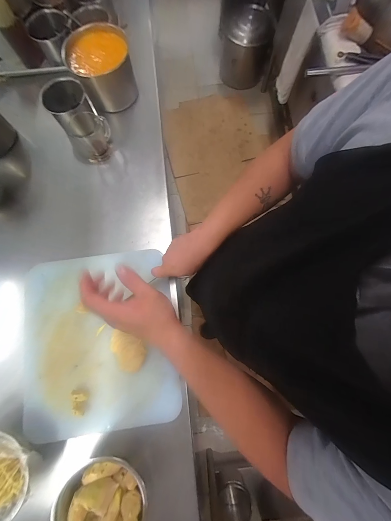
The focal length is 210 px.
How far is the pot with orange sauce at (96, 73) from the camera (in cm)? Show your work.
Opposite edges: (90, 23), (112, 113)
True size ≈ 26.4 cm
Size in the image = √((112 - 90)² + (113 - 23)²) = 93 px
Distance from the camera = focal length × true size / size in the image = 210 × 26.4 / 93 = 59.6 cm
